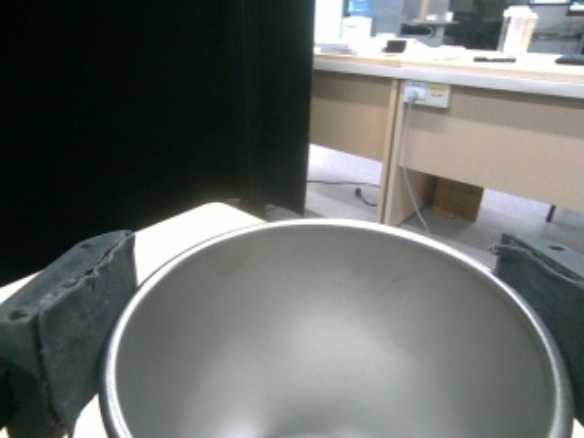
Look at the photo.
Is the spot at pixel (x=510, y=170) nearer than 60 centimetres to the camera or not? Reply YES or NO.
NO
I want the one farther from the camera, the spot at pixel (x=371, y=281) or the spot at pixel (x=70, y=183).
spot at pixel (x=70, y=183)
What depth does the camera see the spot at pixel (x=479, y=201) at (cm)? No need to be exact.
188
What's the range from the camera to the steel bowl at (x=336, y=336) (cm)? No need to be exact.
12
